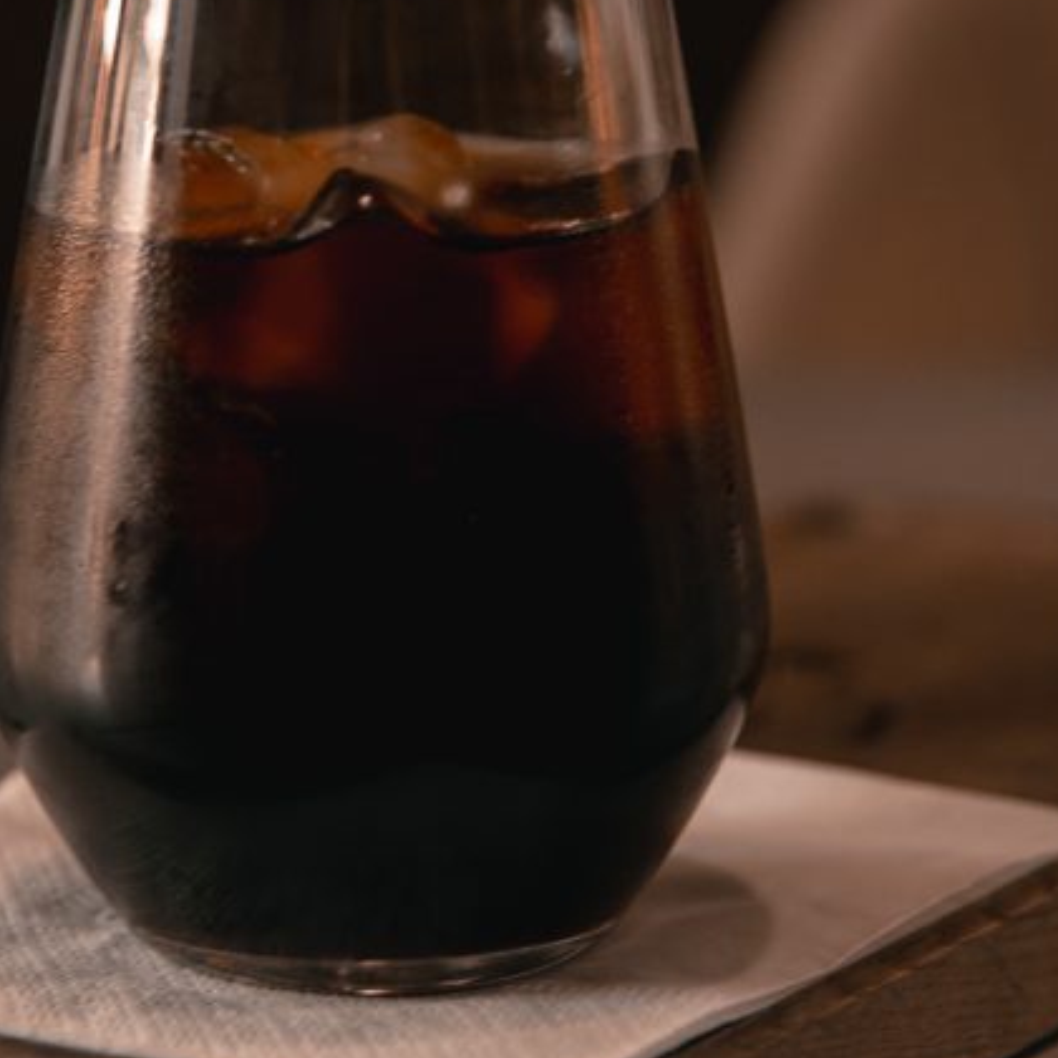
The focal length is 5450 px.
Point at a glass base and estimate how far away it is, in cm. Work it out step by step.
Pixel: (379, 966)
Opposite edges: (139, 935), (610, 930)
Size in pixels = √((610 − 139)² + (935 − 930)²) = 471 px
Actual size ≈ 5.0 cm
Distance from the camera = focal length × actual size / size in pixels = 5450 × 5.0 / 471 = 57.9 cm
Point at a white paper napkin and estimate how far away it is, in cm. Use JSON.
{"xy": [404, 1054], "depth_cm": 55.5}
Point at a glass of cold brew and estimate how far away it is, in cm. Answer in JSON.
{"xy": [366, 442], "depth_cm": 55.5}
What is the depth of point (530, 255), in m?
0.559
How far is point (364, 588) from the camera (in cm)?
55.6
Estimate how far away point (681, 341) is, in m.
0.574
